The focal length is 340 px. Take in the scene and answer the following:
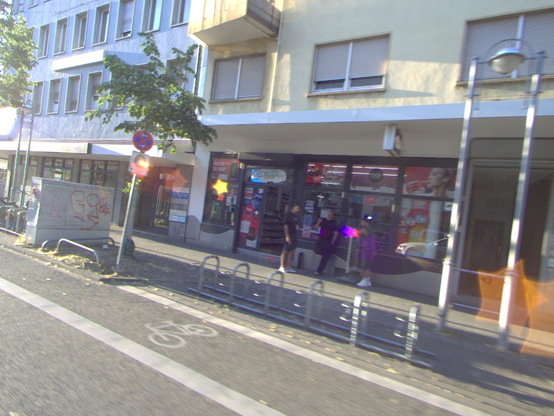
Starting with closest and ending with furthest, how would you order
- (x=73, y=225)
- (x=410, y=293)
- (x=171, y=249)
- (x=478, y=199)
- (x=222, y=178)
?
(x=410, y=293), (x=73, y=225), (x=171, y=249), (x=222, y=178), (x=478, y=199)

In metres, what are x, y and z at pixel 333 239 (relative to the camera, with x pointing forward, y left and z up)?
(9.42, -1.54, -0.85)

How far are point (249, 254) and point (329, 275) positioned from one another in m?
2.83

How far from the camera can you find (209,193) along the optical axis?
12.2m

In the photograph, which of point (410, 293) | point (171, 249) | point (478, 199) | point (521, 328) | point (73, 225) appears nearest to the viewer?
point (521, 328)

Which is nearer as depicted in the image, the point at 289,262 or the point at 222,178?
the point at 289,262

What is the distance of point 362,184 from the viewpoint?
935 cm

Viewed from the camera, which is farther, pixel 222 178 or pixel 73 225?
pixel 222 178

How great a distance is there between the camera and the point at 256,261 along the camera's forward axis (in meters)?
10.2

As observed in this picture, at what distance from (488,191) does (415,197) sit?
19.3 feet

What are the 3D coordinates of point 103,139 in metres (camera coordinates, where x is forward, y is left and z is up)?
(15.37, 7.87, 2.98)

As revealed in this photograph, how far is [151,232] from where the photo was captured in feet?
46.8

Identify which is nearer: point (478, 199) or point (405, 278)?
point (405, 278)

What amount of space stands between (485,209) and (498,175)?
3626mm

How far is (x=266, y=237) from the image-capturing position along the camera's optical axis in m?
13.8

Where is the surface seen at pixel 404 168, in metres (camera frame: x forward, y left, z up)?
(8.80, -3.24, 0.97)

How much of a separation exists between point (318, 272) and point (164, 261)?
4065 millimetres

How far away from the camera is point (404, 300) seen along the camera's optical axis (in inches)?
298

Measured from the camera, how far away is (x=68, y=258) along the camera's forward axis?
284 inches

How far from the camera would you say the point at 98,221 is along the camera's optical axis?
31.8ft

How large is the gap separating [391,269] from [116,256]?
6.75 m

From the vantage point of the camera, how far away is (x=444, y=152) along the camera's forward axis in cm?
840

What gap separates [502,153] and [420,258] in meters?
2.86
